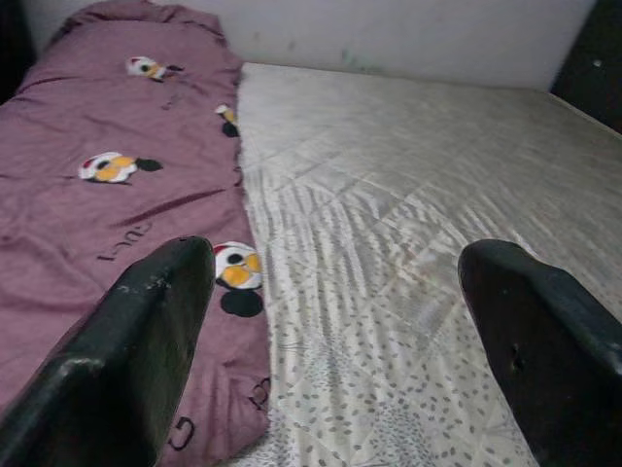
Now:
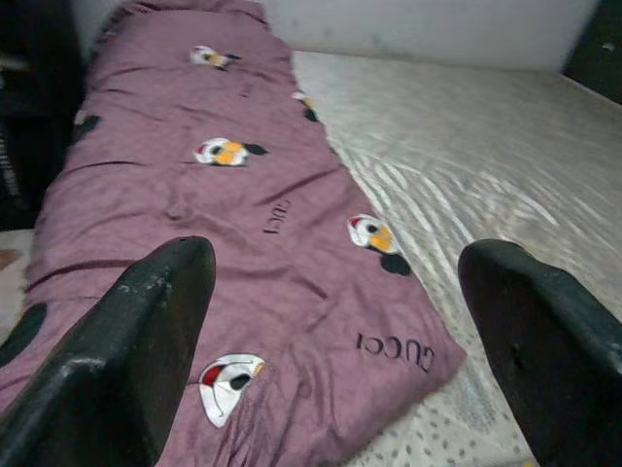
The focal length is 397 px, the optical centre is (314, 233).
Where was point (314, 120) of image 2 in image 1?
[234, 135]
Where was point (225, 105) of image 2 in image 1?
[139, 118]
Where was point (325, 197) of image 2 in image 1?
[196, 220]
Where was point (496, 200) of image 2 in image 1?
[413, 230]
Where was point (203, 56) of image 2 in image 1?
[141, 67]
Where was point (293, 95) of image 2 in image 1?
[216, 109]
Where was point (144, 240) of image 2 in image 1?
out of view
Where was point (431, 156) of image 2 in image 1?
[356, 177]
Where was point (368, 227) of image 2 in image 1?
[230, 256]
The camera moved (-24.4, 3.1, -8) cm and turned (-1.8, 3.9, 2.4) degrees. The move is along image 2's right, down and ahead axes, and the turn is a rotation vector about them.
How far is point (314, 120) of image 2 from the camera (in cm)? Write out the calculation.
Match in image 1: (234, 135)
Lens distortion: small
With the camera's turn undone = (234, 135) rotated by (1.8, -3.9, -2.4) degrees = (200, 124)
Parallax in x = 200 − 314 = -114 px
Pixels from centre = 200 − 314 = -114 px
Depth = (focal length × move right − pixels from centre × move ahead) / parallax = (397 × (-24.4) − (-114) × (-8)) / (-114) = (-9686.8 − 912) / (-114) = -10598.8 / (-114) = 93.0 cm
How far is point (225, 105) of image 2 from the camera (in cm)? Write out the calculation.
Match in image 1: (139, 118)
Lens distortion: small
With the camera's turn undone = (139, 118) rotated by (1.8, -3.9, -2.4) degrees = (99, 109)
Parallax in x = 99 − 225 = -126 px
Pixels from centre = 99 − 314 = -215 px
Depth = (focal length × move right − pixels from centre × move ahead) / parallax = (397 × (-24.4) − (-215) × (-8)) / (-126) = (-9686.8 − 1720) / (-126) = -11406.8 / (-126) = 90.5 cm
